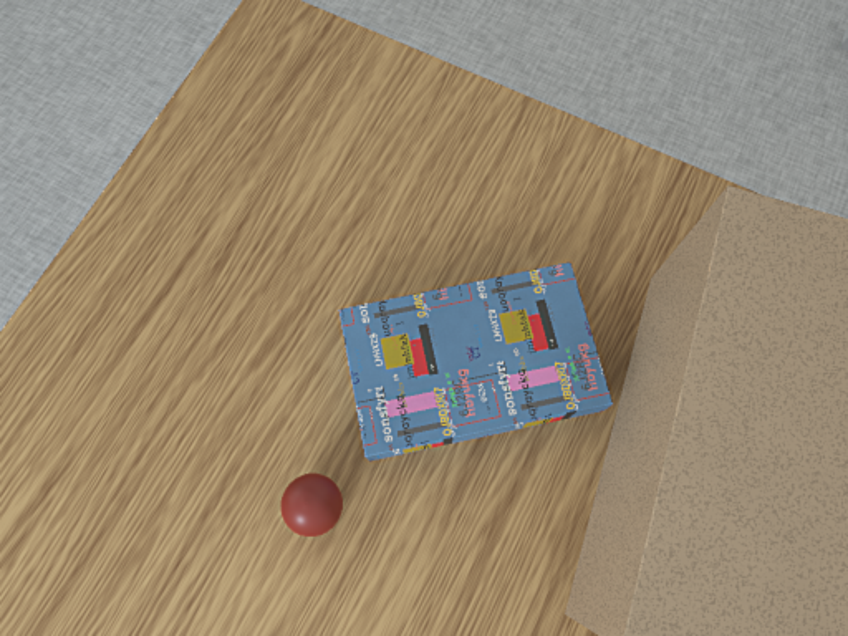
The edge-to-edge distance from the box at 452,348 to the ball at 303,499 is 3 cm.
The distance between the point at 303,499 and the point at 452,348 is 15 cm.
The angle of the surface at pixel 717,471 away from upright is 90°.
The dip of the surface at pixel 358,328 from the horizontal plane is 0°.
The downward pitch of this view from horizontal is 72°.
